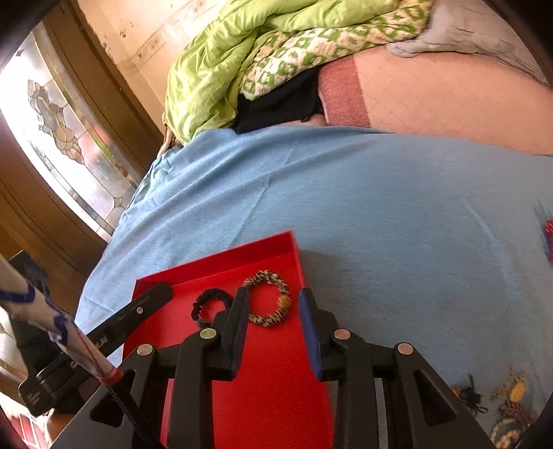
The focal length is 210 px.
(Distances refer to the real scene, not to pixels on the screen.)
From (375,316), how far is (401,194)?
0.528 feet

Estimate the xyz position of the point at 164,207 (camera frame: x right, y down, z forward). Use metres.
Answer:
(-0.224, -0.065, 0.396)

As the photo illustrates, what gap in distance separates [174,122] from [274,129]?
0.322 metres

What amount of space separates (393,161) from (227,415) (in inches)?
15.44

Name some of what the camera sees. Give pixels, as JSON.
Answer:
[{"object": "stained-glass window", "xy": [66, 128]}]

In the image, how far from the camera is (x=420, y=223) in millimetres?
200

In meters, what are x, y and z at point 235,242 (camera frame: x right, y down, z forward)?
(-0.052, 0.005, 0.288)

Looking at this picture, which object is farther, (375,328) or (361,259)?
(361,259)

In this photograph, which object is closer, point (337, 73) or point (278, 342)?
point (278, 342)

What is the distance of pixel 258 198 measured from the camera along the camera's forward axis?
328 millimetres

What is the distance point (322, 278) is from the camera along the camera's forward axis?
8.28 inches

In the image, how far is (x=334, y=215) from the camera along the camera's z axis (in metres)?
0.255

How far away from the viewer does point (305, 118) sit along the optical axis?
1.496ft

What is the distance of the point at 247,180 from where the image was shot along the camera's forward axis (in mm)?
361

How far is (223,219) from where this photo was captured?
32.7 cm

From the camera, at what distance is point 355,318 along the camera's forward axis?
0.173 metres

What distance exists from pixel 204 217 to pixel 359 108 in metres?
0.373

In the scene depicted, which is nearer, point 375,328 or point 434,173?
point 375,328
